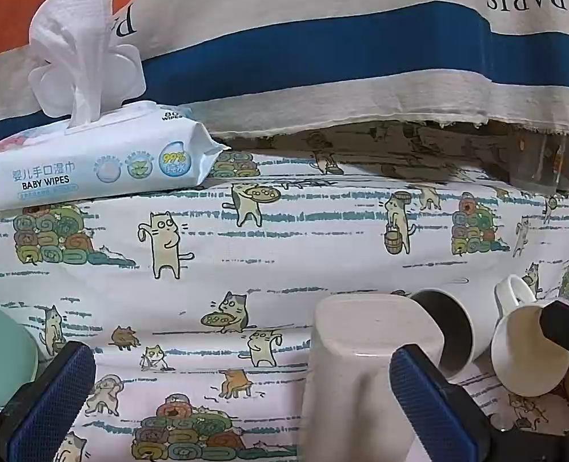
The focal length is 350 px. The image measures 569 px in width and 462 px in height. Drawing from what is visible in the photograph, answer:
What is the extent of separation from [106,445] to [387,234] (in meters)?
0.273

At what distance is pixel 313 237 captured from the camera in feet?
0.921

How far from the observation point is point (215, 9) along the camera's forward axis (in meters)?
0.274

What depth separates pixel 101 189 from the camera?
23.3 centimetres

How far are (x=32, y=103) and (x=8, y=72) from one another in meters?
0.044

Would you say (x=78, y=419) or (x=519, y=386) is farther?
(x=519, y=386)

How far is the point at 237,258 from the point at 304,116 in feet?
0.518

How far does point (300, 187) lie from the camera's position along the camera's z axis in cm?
28.5

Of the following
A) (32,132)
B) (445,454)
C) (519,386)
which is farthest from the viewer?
(32,132)

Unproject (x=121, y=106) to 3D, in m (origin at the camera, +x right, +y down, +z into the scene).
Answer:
(-0.151, -0.120, 0.293)

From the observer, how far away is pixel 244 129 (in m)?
0.342

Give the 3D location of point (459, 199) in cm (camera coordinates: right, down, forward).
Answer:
(17.5, -3.2, 32.0)

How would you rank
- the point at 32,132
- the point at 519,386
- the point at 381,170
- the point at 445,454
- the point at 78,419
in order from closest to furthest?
the point at 445,454, the point at 78,419, the point at 519,386, the point at 32,132, the point at 381,170

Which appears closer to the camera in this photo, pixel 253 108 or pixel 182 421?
pixel 182 421

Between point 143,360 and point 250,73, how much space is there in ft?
0.919

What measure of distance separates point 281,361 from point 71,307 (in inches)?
7.34

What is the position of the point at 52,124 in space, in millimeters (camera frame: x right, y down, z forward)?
(-210, -102, 262)

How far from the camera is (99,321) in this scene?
24.8 centimetres

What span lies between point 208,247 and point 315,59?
0.199 meters

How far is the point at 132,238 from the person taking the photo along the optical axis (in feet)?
0.811

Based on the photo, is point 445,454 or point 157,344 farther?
point 157,344

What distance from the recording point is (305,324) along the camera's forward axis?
0.306 meters

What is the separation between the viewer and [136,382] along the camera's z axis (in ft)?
0.792
